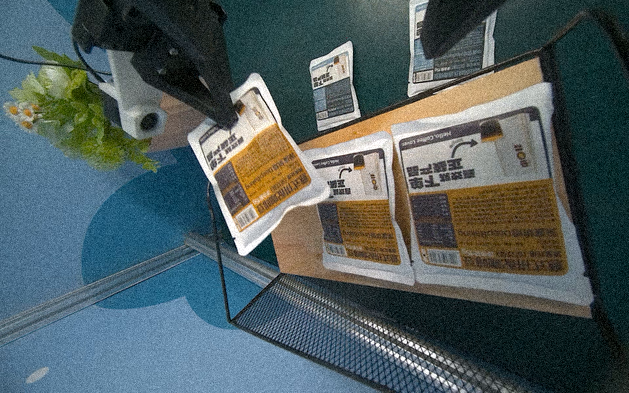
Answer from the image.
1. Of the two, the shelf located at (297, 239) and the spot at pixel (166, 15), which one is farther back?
the shelf located at (297, 239)
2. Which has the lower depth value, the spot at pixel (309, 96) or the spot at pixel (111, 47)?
the spot at pixel (111, 47)
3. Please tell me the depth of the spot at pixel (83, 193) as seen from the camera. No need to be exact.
52 centimeters
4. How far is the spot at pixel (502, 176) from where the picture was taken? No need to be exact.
14 centimeters
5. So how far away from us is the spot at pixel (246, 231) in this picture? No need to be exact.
18 centimeters
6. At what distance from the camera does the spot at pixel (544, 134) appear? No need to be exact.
12 centimeters
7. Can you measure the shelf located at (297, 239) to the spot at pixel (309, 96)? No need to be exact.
27 centimeters
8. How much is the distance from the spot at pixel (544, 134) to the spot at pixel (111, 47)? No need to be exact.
29 centimeters
